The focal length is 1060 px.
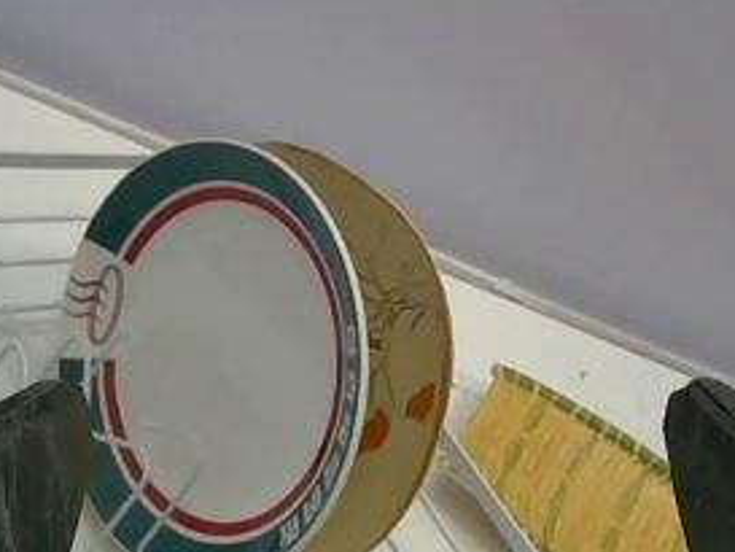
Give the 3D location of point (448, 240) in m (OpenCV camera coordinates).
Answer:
(0.068, -0.029, 0.869)

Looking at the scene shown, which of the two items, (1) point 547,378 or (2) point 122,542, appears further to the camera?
(1) point 547,378

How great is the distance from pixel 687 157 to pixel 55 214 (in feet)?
1.554

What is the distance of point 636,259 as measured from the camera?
882mm

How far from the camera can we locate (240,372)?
0.476 meters

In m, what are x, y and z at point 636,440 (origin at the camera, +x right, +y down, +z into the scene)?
(0.209, 0.127, 0.805)

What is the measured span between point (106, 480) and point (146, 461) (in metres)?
0.026

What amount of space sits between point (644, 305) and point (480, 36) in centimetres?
30.2

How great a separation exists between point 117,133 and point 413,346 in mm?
398

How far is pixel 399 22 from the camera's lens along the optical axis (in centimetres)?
74.4

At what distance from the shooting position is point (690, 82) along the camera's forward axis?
77.4 centimetres

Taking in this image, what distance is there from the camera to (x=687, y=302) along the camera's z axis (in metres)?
0.914

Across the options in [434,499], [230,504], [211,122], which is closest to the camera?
[230,504]

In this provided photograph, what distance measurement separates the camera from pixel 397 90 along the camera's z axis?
30.68 inches

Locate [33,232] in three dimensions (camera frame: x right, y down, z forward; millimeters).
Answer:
(-201, -26, 646)

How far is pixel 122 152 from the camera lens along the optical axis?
74.7 centimetres

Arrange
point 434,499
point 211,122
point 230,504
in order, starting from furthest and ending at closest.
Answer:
point 211,122, point 434,499, point 230,504

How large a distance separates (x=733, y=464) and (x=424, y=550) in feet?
1.661

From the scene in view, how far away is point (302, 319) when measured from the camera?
1.474ft

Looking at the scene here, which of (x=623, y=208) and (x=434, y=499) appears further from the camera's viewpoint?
(x=623, y=208)

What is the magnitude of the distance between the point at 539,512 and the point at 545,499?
0.044 feet

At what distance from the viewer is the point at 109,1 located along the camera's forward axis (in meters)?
0.734

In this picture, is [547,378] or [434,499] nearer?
[434,499]
